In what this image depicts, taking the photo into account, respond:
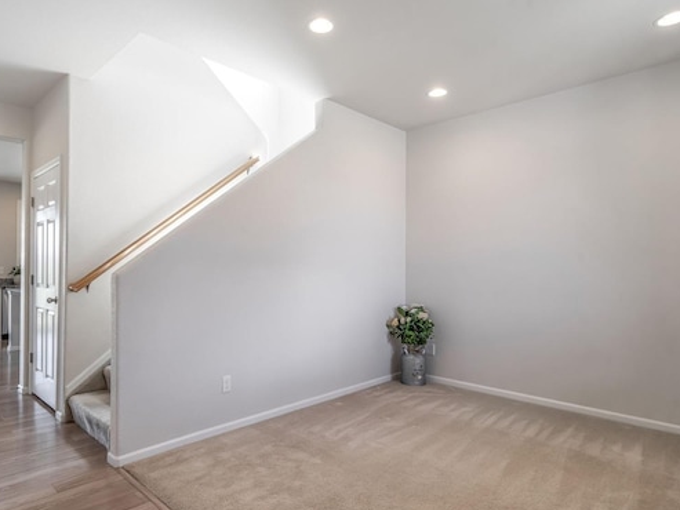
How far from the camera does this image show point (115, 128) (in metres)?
3.54

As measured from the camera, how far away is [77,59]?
302 cm

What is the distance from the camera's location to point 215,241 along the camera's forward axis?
2954mm

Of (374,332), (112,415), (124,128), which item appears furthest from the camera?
(374,332)

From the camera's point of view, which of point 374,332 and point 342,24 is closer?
point 342,24

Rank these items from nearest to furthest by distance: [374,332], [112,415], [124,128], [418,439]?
[112,415] → [418,439] → [124,128] → [374,332]

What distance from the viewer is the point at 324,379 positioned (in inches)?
148

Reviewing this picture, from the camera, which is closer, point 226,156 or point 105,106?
point 105,106

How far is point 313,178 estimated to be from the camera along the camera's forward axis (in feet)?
12.2

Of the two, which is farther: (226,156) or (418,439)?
(226,156)

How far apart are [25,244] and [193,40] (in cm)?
279

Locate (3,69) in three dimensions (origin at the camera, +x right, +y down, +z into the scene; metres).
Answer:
(-2.63, -1.45, 3.09)

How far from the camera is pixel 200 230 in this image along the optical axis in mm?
2867

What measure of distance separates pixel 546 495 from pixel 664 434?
155 cm

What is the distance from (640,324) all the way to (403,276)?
2138 millimetres

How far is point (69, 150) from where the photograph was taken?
10.6ft

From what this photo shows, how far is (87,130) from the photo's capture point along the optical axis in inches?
132

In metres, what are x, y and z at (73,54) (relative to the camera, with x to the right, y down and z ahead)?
(-1.95, -1.47, 2.93)

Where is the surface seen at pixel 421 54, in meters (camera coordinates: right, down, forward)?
(0.58, -1.45, 3.07)

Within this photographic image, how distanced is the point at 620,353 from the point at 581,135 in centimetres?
181

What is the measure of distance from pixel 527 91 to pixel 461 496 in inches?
129

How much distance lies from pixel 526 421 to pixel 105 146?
4.17m

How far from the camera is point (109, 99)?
3.50 metres
